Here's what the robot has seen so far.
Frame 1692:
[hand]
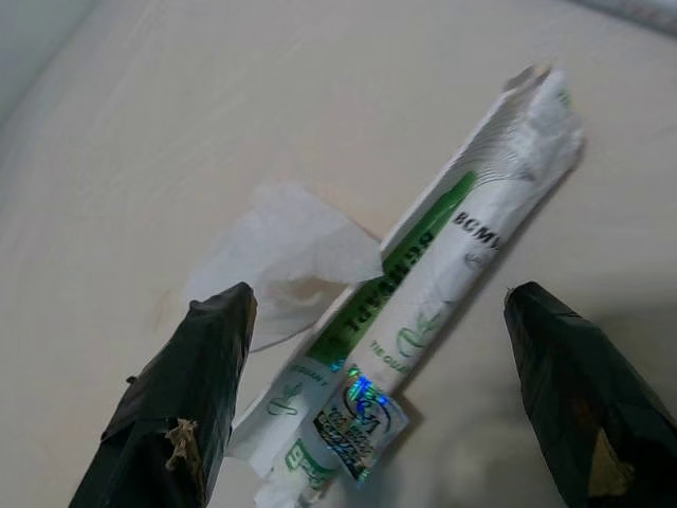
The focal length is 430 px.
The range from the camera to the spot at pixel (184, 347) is 76 millimeters.
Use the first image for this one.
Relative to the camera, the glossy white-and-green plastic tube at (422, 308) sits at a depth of 110 millimeters.
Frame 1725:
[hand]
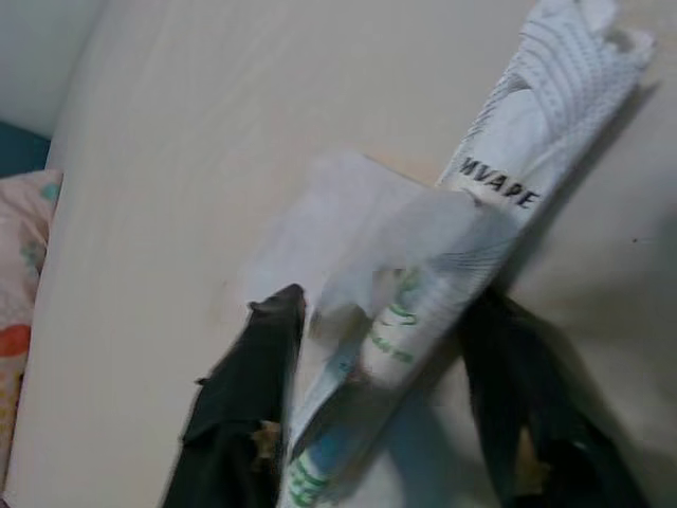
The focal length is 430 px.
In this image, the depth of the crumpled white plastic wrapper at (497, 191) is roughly 84 millimeters.
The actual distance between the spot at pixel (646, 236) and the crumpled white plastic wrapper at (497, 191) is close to 26 millimeters.
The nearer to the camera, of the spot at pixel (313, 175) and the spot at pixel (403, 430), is the spot at pixel (403, 430).
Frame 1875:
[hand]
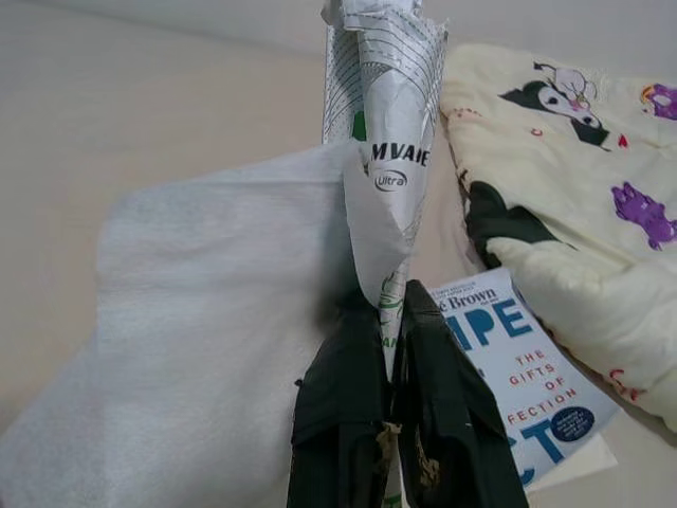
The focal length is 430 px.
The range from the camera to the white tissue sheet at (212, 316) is 79 millimeters.
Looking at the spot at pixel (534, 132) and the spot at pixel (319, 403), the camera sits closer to the spot at pixel (319, 403).
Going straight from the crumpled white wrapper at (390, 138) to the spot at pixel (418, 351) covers 38 millimeters.
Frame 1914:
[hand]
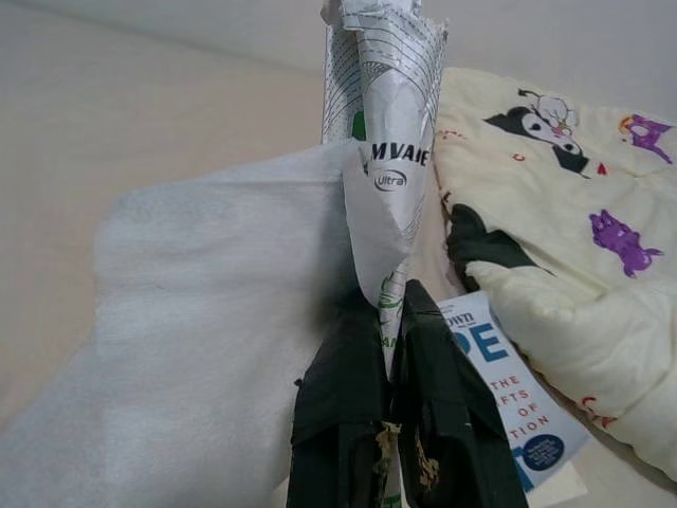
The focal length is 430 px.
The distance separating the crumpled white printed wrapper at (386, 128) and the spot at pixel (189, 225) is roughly 38 millimeters.
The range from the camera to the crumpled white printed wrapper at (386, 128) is 74 millimeters.
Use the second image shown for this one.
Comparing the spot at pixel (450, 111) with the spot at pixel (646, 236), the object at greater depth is the spot at pixel (450, 111).
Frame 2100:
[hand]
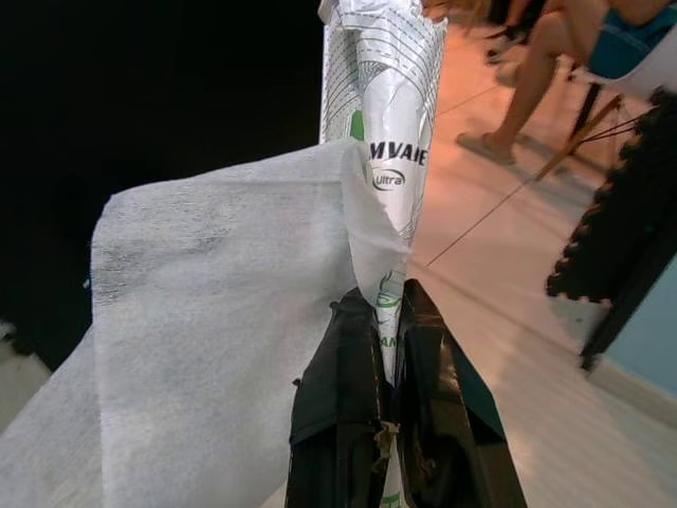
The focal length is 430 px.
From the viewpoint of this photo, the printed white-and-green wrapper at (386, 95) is 87 millimeters away.
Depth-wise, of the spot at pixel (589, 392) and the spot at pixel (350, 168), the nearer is the spot at pixel (350, 168).
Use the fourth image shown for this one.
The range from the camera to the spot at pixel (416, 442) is 67 millimeters.
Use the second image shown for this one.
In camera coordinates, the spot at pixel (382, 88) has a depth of 128 millimeters.
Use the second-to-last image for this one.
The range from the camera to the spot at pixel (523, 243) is 517 millimeters.
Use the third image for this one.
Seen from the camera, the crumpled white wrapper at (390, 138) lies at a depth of 78 millimeters.
